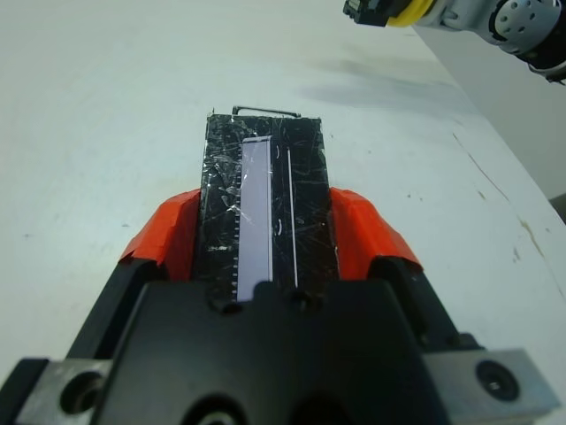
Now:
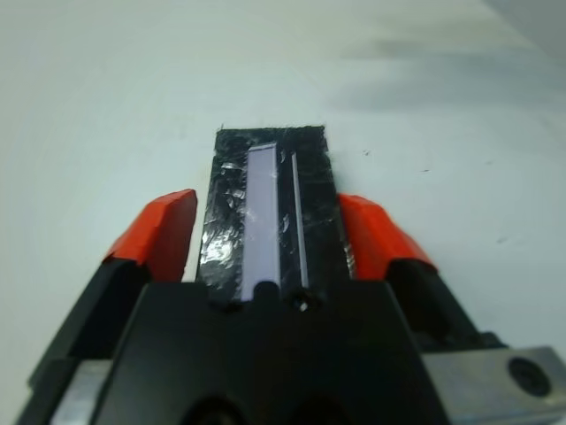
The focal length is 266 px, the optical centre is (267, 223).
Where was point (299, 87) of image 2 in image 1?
[283, 85]
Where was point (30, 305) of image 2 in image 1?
[93, 174]
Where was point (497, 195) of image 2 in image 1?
[394, 161]
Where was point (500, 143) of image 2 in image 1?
[405, 136]
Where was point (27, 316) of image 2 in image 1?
[91, 179]
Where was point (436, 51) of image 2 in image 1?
[380, 79]
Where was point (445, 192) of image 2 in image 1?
[363, 155]
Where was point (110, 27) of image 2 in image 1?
[145, 20]
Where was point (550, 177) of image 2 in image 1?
[431, 157]
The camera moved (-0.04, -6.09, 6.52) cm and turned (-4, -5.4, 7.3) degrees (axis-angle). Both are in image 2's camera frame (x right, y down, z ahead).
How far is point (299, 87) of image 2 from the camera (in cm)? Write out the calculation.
Same point in image 1: (283, 85)
Lens distortion: small
Corrected for the turn = (283, 85) rotated by (4, 5.4, -7.3) degrees = (290, 57)
Parallax in y = 57 - 87 = -30 px
Pixels from centre = 57 - 223 = -166 px
Depth = (focal length * move down - pixels from centre * move ahead) / parallax = (266 * (-6.09) - (-166) * 6.52) / (-30) = (-1619.94 - (-1082.32)) / (-30) = -537.62 / (-30) = 17.9 cm
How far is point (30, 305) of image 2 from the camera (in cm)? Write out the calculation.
Same point in image 1: (93, 174)
Lens distortion: small
Corrected for the turn = (93, 174) rotated by (4, 5.4, -7.3) degrees = (119, 178)
Parallax in y = 178 - 305 = -127 px
Pixels from centre = 178 - 223 = -45 px
Depth = (focal length * move down - pixels from centre * move ahead) / parallax = (266 * (-6.09) - (-45) * 6.52) / (-127) = (-1619.94 - (-293.4)) / (-127) = -1326.54 / (-127) = 10.4 cm
